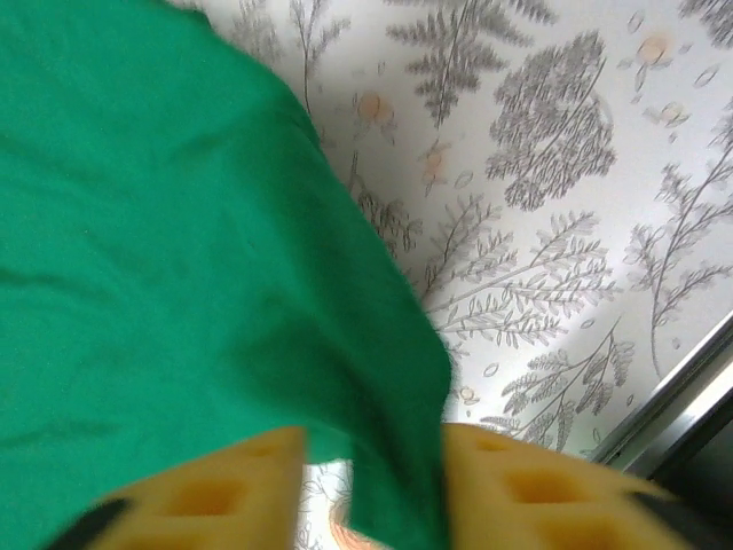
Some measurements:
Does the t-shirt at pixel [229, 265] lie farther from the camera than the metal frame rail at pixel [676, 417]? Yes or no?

yes

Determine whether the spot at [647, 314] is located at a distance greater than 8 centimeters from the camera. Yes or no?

yes

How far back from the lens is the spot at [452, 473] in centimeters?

8.3 centimeters

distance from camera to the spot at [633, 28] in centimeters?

17.9 centimeters

